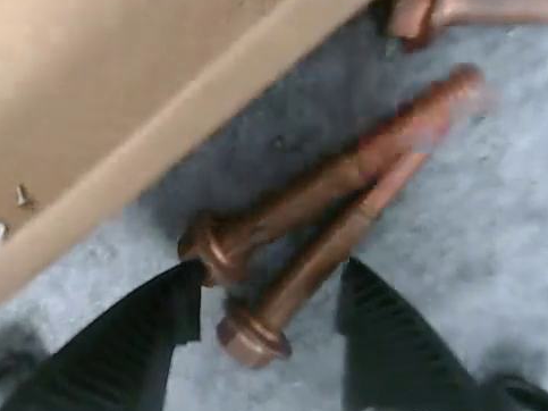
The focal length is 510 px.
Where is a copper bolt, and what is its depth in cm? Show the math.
Location: (225, 243)
Edges: (202, 259), (477, 68)
Size in the image = sqrt((477 - 202)**2 + (259 - 68)**2) = 335 px
Actual size ~ 7.5 cm
Distance = focal length * actual size / size in the image = 510 * 7.5 / 335 = 11.4 cm
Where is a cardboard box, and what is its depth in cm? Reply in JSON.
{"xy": [56, 58], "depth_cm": 11.7}
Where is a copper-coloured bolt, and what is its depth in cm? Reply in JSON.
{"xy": [252, 337], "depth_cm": 11.7}
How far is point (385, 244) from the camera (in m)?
0.13
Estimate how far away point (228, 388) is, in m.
0.14
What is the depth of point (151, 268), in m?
0.13
